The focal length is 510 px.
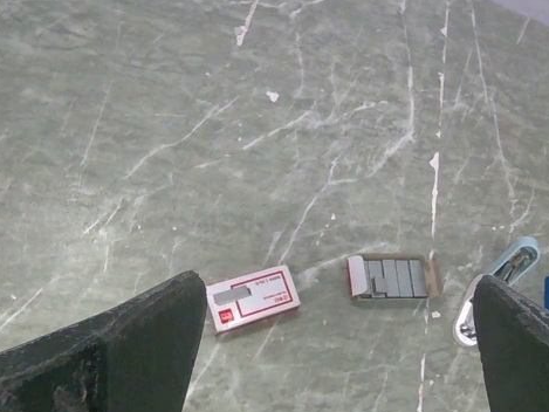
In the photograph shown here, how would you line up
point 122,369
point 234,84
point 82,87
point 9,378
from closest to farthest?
point 9,378 < point 122,369 < point 82,87 < point 234,84

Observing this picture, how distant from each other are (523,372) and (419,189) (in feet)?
1.35

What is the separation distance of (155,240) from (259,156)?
0.397ft

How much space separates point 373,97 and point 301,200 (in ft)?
0.51

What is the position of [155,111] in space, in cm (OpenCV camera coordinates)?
(-10.3, -8.3, 47.2)

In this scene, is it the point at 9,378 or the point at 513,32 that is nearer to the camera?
the point at 9,378

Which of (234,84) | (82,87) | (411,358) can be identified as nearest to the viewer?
(411,358)

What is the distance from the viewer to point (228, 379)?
0.38 metres

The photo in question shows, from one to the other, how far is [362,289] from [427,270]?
3.06 inches

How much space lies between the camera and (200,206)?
0.44m

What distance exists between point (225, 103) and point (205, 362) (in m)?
0.24

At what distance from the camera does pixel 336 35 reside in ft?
1.83

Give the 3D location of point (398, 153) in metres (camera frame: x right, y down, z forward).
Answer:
(0.128, -0.053, 0.508)

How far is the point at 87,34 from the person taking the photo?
49.3 centimetres

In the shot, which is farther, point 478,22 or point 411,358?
point 478,22

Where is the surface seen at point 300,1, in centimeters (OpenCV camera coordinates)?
(3.0, -22.6, 56.9)

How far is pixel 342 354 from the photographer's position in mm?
409

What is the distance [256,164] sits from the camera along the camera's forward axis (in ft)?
1.54

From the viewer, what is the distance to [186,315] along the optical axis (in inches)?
5.43

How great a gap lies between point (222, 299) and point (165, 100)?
0.20 metres

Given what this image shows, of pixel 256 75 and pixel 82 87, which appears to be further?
pixel 256 75

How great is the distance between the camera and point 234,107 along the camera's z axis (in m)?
0.49

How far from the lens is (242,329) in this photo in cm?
40.3
